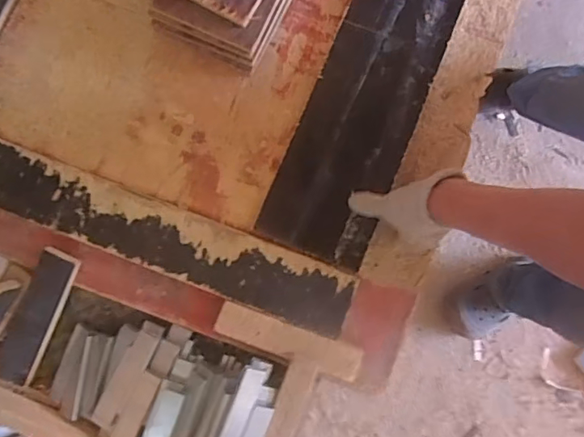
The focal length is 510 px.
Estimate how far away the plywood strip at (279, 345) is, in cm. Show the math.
Endpoints: (217, 317), (360, 368)
Actual size ≈ 19.8 cm
Size in the image = √((360 − 217)² + (368 − 317)²) = 152 px
Distance from the camera = focal length × actual size ÷ size in the image = 510 × 19.8 ÷ 152 = 66.4 cm
